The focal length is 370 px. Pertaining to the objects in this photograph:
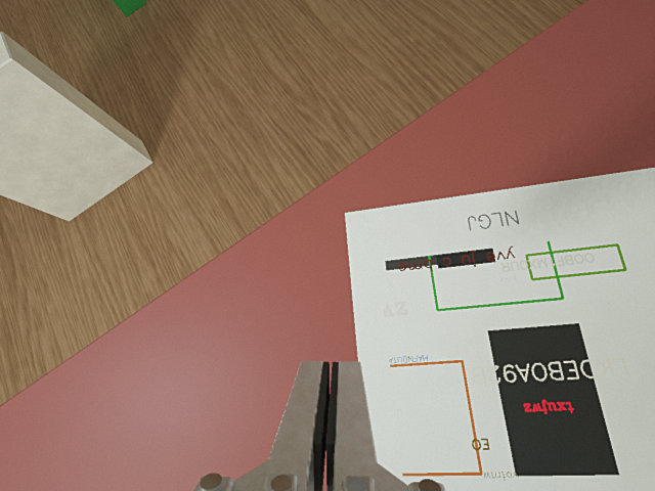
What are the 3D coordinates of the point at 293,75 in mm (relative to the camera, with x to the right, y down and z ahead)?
(-130, -647, 1398)

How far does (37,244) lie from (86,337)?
46.5cm

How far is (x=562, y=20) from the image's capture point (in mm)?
238

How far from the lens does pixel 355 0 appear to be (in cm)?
143.3

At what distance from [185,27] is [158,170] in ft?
2.25

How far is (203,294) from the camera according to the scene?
9.43 inches

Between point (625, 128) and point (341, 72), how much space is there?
128.4 cm

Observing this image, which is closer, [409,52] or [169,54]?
[409,52]

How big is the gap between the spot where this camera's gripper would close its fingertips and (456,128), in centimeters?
17.6

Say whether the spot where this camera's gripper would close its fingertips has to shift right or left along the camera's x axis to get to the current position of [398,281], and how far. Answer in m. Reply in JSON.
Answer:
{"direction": "right", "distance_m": 0.040}

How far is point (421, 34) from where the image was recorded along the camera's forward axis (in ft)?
4.35

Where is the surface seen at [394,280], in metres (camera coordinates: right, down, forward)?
(0.039, 0.021, 0.215)

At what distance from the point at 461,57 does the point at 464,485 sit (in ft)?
4.53

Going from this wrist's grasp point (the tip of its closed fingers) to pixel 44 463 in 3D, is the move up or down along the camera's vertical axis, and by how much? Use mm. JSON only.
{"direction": "down", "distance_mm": 86}

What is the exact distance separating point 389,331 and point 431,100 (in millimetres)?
1209

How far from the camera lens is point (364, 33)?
1.38 m

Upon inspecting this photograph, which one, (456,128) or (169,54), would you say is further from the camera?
(169,54)

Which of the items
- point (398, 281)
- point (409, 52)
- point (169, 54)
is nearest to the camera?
point (398, 281)

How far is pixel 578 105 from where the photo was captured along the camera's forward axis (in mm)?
221

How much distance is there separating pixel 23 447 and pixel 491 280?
0.31m

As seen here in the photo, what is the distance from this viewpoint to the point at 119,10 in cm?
171.9

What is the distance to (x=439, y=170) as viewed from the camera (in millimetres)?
228

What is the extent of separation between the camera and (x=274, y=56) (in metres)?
1.44

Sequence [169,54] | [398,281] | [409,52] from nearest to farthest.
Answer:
[398,281], [409,52], [169,54]

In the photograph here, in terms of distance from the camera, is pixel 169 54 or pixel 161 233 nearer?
pixel 161 233

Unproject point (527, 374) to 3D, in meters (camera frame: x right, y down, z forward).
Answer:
(0.102, 0.066, 0.188)

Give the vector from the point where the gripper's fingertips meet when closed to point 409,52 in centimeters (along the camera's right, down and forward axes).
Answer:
(29.3, -73.9, 117.5)
